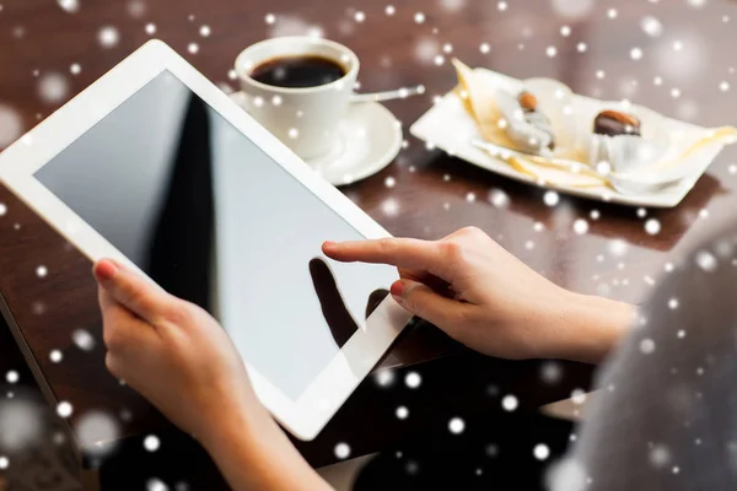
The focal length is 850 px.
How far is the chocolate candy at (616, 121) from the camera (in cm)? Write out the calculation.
Endpoints: (593, 123), (640, 123)
Actual span ≈ 5.4 cm
Apparent span = 640 - 593 = 47 px
Distance = focal length * actual span / apparent span = 850 * 5.4 / 47 = 97.7 cm
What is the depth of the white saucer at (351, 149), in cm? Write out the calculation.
Endpoints: (242, 108), (398, 120)
Actual span ≈ 17.9 cm
Apparent span = sqrt((398 - 242)^2 + (120 - 108)^2) = 156 px
Distance = focal length * actual span / apparent span = 850 * 17.9 / 156 = 97.5 cm
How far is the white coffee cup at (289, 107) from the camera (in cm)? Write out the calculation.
Endpoints: (234, 68), (359, 68)
Actual span ≈ 13.8 cm
Apparent span = 359 - 234 = 125 px
Distance = focal length * actual span / apparent span = 850 * 13.8 / 125 = 93.8 cm
